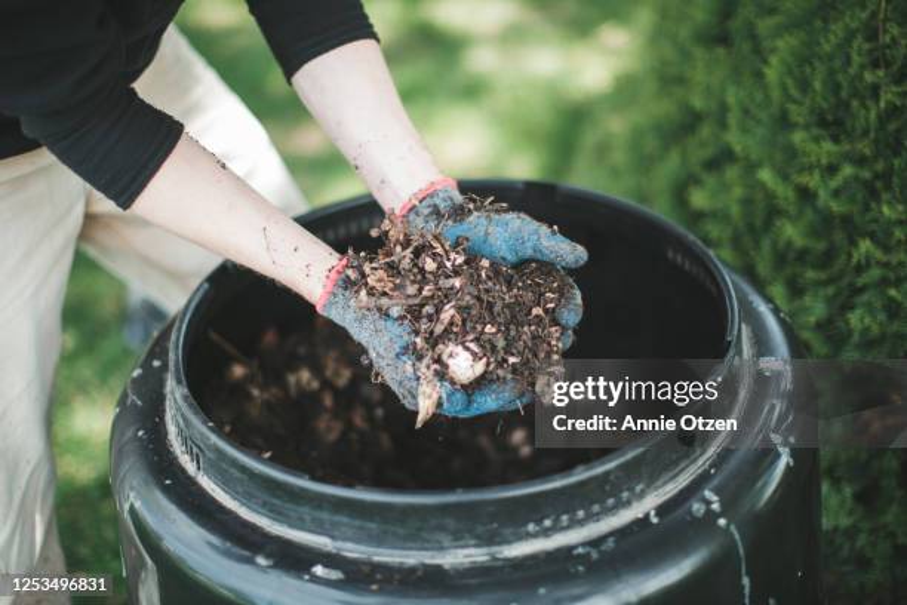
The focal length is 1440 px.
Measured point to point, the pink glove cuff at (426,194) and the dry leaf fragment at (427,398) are 22.5 centimeters apart.
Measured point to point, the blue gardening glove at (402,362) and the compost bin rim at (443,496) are 15.5 centimeters apart.
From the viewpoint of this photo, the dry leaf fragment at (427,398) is 118.6 centimeters away.
